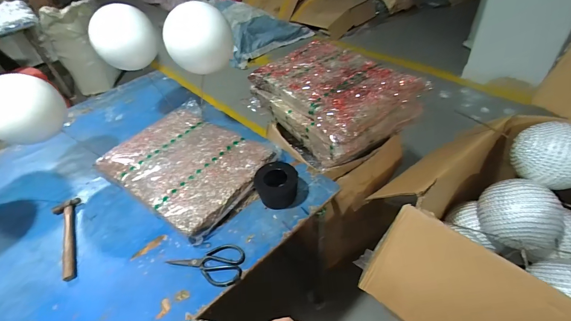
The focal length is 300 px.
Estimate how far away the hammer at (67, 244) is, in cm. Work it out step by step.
Edges: (69, 199), (65, 281)
Actual size across the view ~ 21.8 cm
Apparent size = sqrt((69 - 65)**2 + (281 - 199)**2) = 82 px
Depth = focal length * actual size / apparent size = 300 * 21.8 / 82 = 79.8 cm
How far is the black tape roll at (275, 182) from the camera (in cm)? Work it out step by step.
Edges: (275, 161), (275, 209)
Actual size across the view ~ 13.1 cm
Apparent size = 209 - 161 = 48 px
Depth = focal length * actual size / apparent size = 300 * 13.1 / 48 = 81.9 cm
